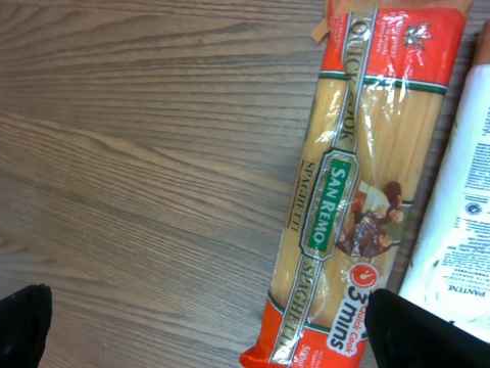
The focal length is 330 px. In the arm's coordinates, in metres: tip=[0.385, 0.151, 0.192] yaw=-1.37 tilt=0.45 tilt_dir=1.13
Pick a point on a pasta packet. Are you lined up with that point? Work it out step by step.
Pasta packet: at (394, 37)
Going straight down, the gripper lands at: (292, 193)
Gap right in the image ≈ 0.059 m
Gap up in the image ≈ 0.106 m
Image right, in the arm's axes = (cos(yaw), sin(yaw)) = (cos(-1.37), sin(-1.37)) = (0.199, -0.980)
Image up, in the arm's axes = (-sin(yaw), cos(yaw)) = (0.980, 0.199)
Move = gap right × image right + gap up × image up = 0.059 × (0.199, -0.980) + 0.106 × (0.980, 0.199) = (0.116, -0.037) m
Target = tip + move = (0.385, 0.151) + (0.116, -0.037) = (0.501, 0.114) m
Length of the move = √(0.116² + (-0.037)²) = 0.122 m
Lined up (within 0.02 m)? 0.122 ≥ 0.02, so no
